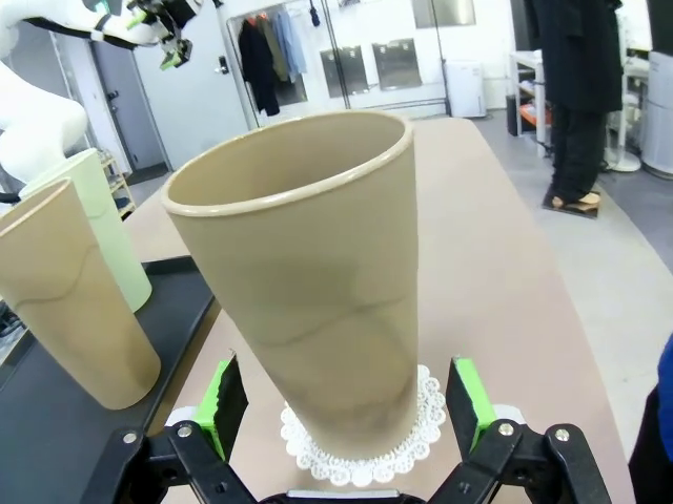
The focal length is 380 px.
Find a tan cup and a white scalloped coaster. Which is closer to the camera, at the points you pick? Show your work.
Tan cup: pixel (306, 285), depth ≈ 10.1 cm
White scalloped coaster: pixel (363, 470), depth ≈ 17.9 cm
Comparison: 10.1 < 17.9
Answer: tan cup
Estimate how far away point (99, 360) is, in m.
0.21
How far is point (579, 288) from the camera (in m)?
1.37
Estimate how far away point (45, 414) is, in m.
0.24
